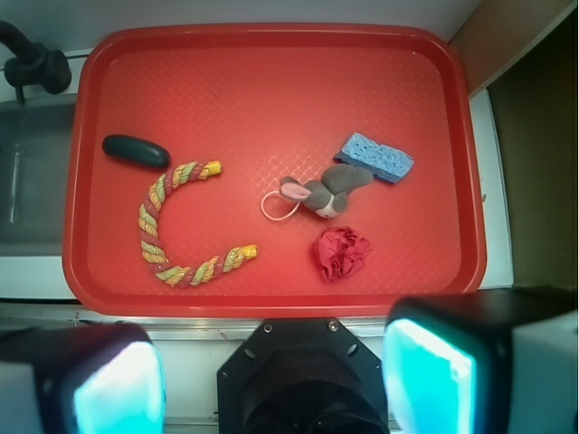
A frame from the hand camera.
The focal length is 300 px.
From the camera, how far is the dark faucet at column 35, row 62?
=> The camera is 293 mm from the dark faucet at column 35, row 62.
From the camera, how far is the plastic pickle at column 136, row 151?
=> The camera is 285 mm from the plastic pickle at column 136, row 151.
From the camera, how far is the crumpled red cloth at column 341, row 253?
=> The camera is 257 mm from the crumpled red cloth at column 341, row 253.
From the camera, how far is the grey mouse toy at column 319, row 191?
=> The camera is 256 mm from the grey mouse toy at column 319, row 191.
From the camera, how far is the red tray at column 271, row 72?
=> The camera is 308 mm from the red tray at column 271, row 72.
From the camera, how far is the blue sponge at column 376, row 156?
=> The camera is 279 mm from the blue sponge at column 376, row 156.
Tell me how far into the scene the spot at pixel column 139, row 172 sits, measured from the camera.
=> Estimated at 297 mm.
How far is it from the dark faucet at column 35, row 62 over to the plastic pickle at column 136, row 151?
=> Best guess: 162 mm.
